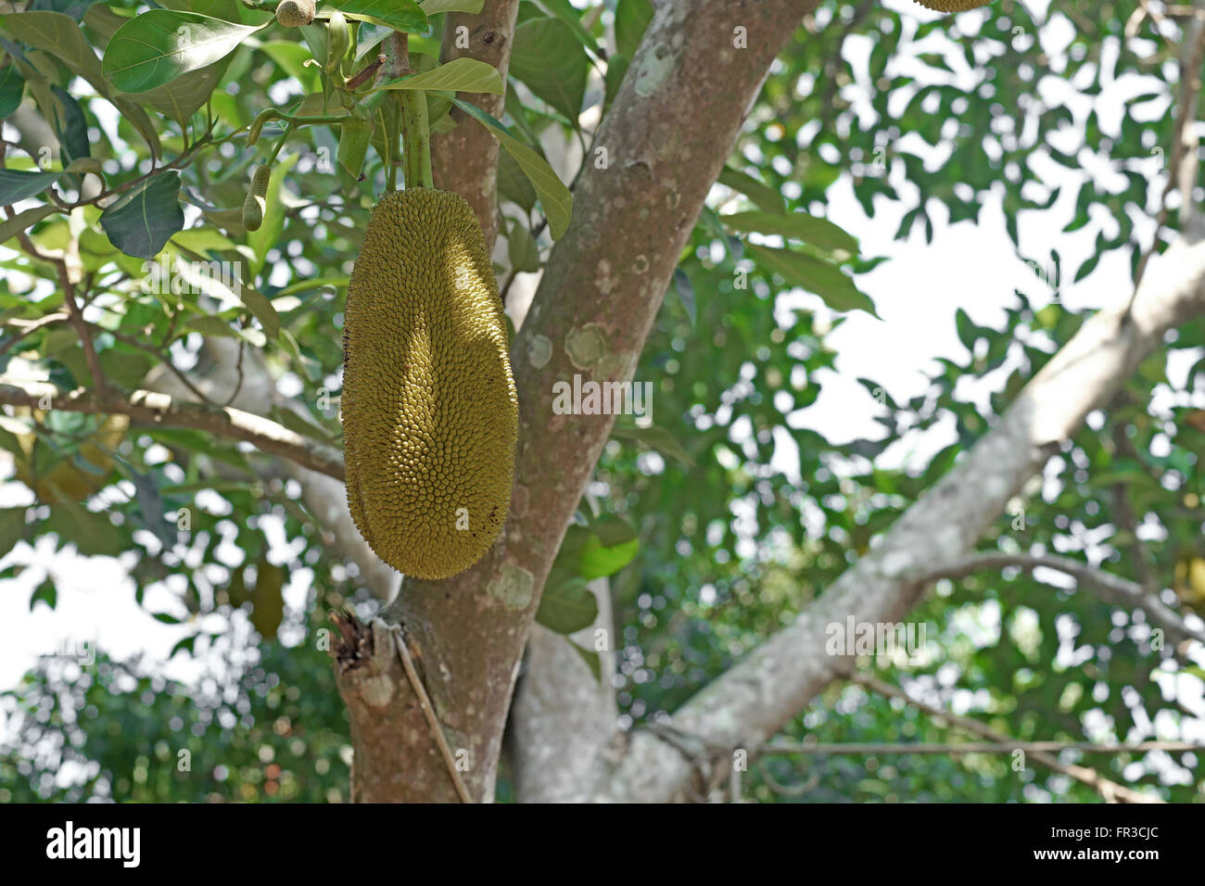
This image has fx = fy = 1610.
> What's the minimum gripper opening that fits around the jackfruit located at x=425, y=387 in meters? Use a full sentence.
To fit around the jackfruit located at x=425, y=387, the fingers should spread 0.17 metres.
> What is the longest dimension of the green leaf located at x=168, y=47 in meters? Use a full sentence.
Along its longest axis, the green leaf located at x=168, y=47 measures 0.16 metres.
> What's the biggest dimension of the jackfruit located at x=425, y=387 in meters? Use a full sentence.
Measured along its longest side, the jackfruit located at x=425, y=387 is about 0.38 metres.
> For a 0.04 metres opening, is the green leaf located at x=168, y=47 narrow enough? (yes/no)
no
